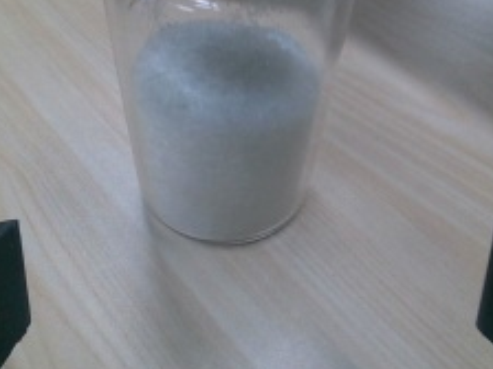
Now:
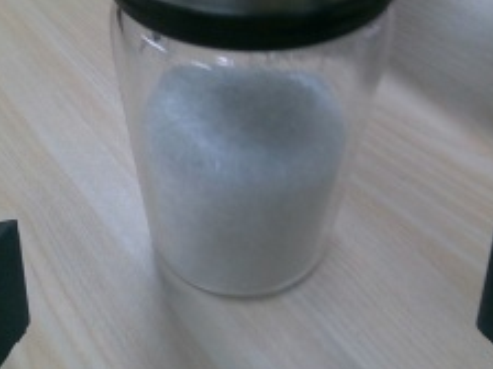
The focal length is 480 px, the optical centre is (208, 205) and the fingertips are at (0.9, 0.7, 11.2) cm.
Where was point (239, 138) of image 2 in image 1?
[220, 84]
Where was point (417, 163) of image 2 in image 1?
[389, 125]
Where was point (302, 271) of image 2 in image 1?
[281, 219]
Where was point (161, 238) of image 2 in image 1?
[150, 185]
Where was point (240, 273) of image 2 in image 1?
[224, 218]
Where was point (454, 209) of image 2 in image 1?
[424, 167]
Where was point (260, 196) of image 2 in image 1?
[241, 135]
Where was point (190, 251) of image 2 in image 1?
[176, 196]
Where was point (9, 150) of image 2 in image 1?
[4, 115]
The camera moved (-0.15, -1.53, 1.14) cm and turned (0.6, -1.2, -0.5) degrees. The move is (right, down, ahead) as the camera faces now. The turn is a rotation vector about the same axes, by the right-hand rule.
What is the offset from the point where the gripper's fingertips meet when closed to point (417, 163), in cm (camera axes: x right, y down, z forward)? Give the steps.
Match in image 1: (389, 125)
Lens distortion: small
With the camera's turn undone = (389, 125) rotated by (-0.6, 1.2, 0.5) degrees = (401, 131)
Disparity in y = 131 - 163 = -32 px
Pixels from centre = 131 - 205 = -74 px
Depth = (focal length * move down - pixels from centre * move ahead) / disparity = (480 * (-1.53) - (-74) * 1.14) / (-32) = (-734.4 - (-84.36)) / (-32) = -650.04 / (-32) = 20.3 cm
Right of the camera = (x - centre x) * depth / focal length = (417 - 208) * 20.3 / 480 = 8.8 cm
Down from the camera = (y - centre y) * depth / focal length = (163 - 205) * 20.3 / 480 = -1.8 cm
Offset = (right, down, depth) - fingertips = (8.8, -1.8, 20.3) - (0.9, 0.7, 11.2) = (7.9, -2.5, 9.1) cm
If I closed now, would that point be between the fingertips? no
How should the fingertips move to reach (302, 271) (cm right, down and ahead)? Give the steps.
Match in image 1: (281, 219)
Lens distortion: small
With the camera's turn undone = (281, 219) rotated by (-0.6, 1.2, 0.5) degrees = (291, 225)
Disparity in y = 225 - 271 = -46 px
Pixels from centre = 225 - 205 = 20 px
Depth = (focal length * move down - pixels from centre * move ahead) / disparity = (480 * (-1.53) - 20 * 1.14) / (-46) = (-734.4 - 22.8) / (-46) = -757.2 / (-46) = 16.5 cm
Right of the camera = (x - centre x) * depth / focal length = (302 - 208) * 16.5 / 480 = 3.2 cm
Down from the camera = (y - centre y) * depth / focal length = (271 - 205) * 16.5 / 480 = 2.3 cm
Offset = (right, down, depth) - fingertips = (3.2, 2.3, 16.5) - (0.9, 0.7, 11.2) = (2.3, 1.6, 5.3) cm
If I closed now, would that point be between the fingertips? no
